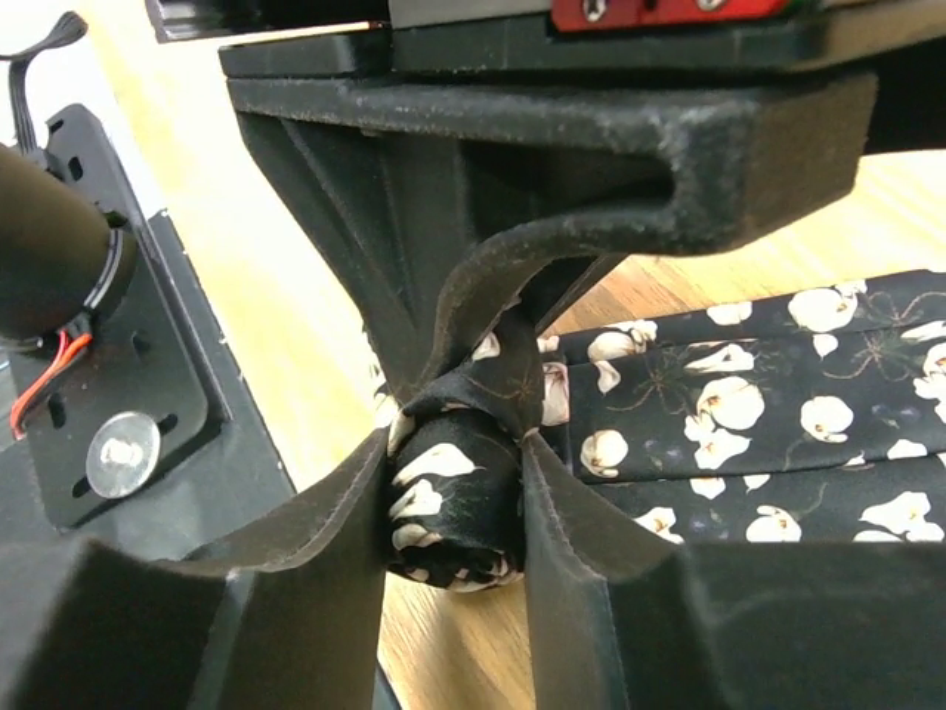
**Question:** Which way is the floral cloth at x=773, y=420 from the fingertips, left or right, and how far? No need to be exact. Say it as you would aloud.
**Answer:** right by eight centimetres

